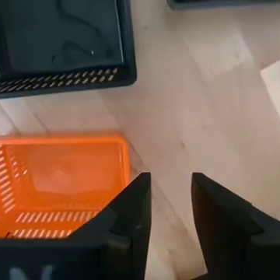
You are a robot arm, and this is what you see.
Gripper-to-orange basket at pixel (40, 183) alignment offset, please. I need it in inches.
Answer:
Left 5.2 in, down 3.3 in.
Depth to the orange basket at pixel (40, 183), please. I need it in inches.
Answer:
10.7 in.
